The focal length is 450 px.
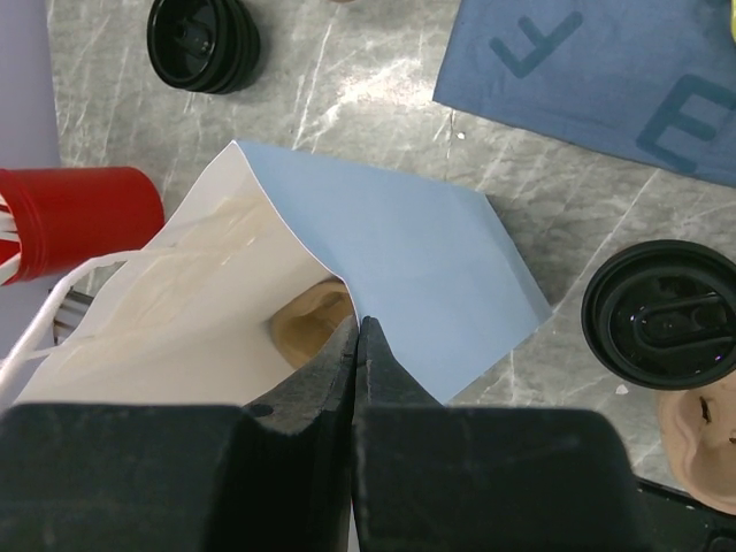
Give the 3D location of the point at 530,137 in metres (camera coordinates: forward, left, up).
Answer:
(0.349, -0.119, 0.106)

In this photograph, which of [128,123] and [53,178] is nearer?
[53,178]

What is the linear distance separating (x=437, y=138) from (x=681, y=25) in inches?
7.03

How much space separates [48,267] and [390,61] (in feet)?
1.215

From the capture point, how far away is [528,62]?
1.082 feet

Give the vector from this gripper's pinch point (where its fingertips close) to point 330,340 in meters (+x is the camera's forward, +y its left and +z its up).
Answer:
(-0.028, 0.007, 0.000)

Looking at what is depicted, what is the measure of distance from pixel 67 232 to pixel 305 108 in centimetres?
25.5

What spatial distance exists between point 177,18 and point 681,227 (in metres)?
0.451

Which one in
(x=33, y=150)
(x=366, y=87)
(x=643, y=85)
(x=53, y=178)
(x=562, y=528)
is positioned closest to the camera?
(x=562, y=528)

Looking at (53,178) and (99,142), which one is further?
(99,142)

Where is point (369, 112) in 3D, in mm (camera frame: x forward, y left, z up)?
(397, 6, 142)

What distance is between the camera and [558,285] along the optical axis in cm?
36.6

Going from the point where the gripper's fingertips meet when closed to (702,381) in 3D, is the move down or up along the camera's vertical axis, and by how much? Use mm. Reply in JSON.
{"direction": "down", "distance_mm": 41}

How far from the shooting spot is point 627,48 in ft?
1.008

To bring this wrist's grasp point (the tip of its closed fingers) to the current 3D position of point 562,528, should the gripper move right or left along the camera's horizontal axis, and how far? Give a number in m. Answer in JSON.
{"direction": "right", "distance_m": 0.017}

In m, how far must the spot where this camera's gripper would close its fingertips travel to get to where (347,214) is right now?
0.050

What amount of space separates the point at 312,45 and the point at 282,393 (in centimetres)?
39.3

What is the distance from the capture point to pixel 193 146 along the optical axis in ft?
1.585

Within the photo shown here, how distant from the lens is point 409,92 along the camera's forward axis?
37.8 cm

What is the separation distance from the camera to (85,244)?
0.446 m

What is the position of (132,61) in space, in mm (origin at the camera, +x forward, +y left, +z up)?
(491, 268, 233)

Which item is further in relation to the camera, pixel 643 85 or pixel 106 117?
pixel 106 117

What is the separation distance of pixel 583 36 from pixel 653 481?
354 mm

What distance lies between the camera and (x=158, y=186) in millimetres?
516

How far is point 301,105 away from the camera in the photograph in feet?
1.381

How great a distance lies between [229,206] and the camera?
17.5 centimetres

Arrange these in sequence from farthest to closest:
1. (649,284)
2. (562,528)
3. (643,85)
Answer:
1. (643,85)
2. (649,284)
3. (562,528)
